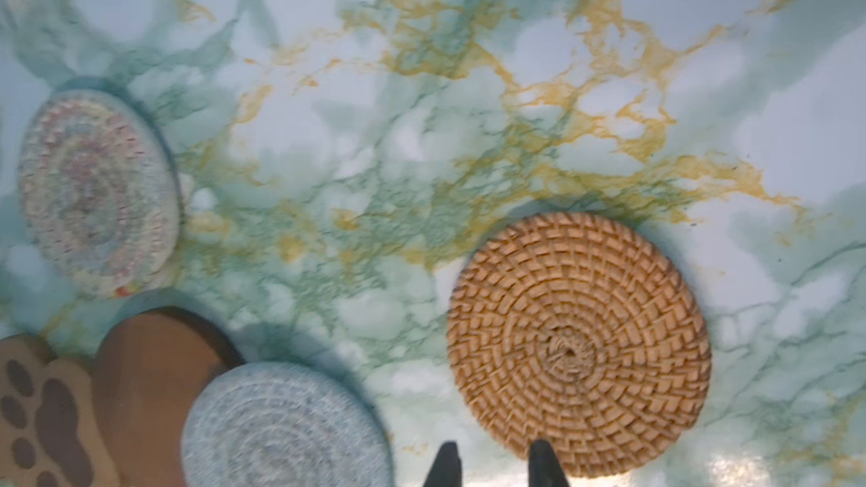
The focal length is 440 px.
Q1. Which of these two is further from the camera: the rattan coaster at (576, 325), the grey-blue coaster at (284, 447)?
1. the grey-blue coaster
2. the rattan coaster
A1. 1. the grey-blue coaster

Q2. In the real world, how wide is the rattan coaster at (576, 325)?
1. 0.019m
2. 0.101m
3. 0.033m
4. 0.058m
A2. 2. 0.101m

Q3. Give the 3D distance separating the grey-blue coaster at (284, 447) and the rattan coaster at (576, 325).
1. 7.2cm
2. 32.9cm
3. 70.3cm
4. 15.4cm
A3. 4. 15.4cm

